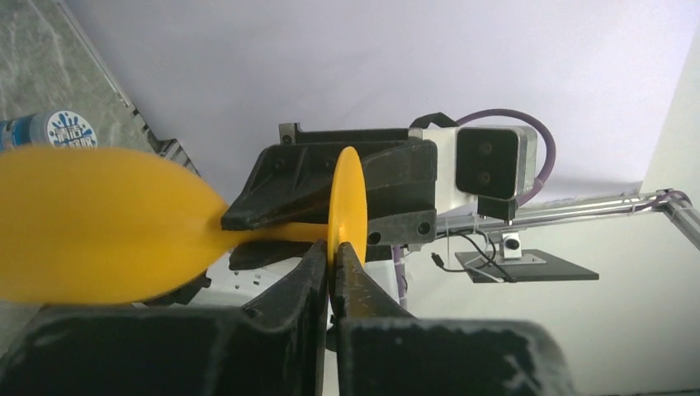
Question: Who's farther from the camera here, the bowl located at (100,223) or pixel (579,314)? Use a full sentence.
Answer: Of the bowl located at (100,223) and pixel (579,314), the camera is farther from pixel (579,314).

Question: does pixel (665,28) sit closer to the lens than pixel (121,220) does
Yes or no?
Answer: no

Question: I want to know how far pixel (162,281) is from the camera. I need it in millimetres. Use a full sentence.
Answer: Pixel (162,281) appears at a camera distance of 157 mm.

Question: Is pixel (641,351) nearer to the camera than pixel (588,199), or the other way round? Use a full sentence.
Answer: The nearer to the camera, of pixel (588,199) and pixel (641,351), is pixel (588,199).

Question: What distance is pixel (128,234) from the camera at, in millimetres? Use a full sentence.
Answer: Pixel (128,234) is at a depth of 144 mm.

